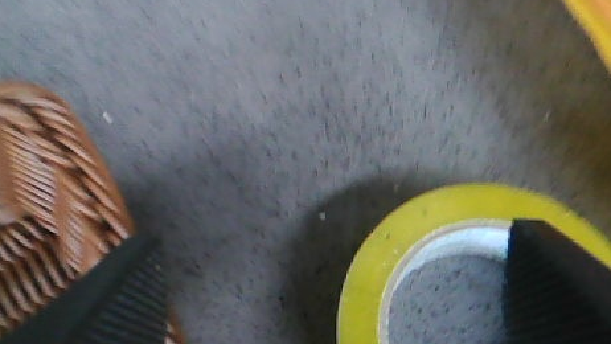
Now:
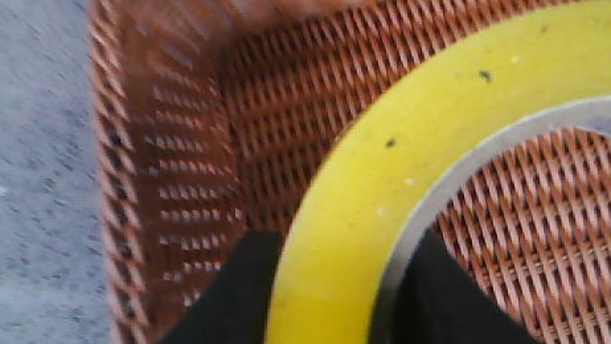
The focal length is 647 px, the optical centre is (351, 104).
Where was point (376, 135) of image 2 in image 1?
moved
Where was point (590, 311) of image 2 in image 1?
out of view
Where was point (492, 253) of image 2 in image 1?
out of view
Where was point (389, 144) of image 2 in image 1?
moved
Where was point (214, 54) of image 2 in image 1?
out of view
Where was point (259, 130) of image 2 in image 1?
out of view
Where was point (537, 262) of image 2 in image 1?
out of view
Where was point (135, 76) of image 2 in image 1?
out of view
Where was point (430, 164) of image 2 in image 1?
moved
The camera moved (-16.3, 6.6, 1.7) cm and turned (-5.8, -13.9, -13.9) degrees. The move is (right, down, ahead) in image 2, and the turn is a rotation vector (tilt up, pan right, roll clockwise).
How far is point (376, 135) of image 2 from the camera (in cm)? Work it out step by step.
In image 1: it moved, so can't triangulate
Depth by eye ≈ 8.9 cm
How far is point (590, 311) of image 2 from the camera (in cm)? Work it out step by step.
In image 1: out of view, so can't triangulate
Depth by eye ≈ 25.5 cm
